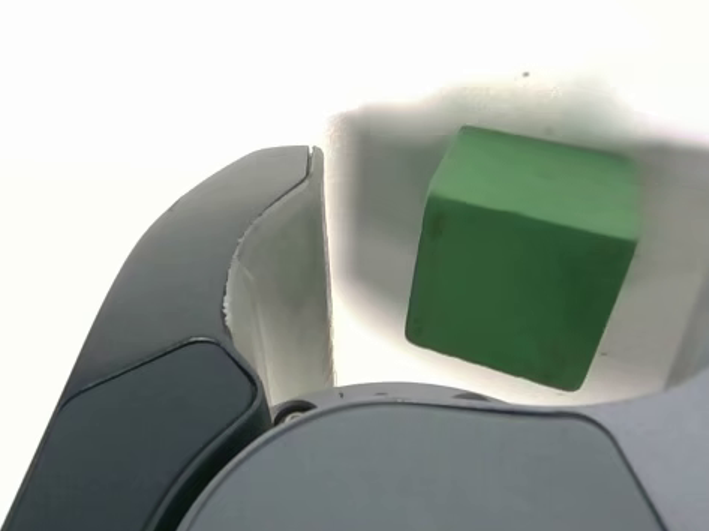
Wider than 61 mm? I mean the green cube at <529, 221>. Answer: No
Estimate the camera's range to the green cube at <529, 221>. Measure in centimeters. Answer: Around 11.2 cm
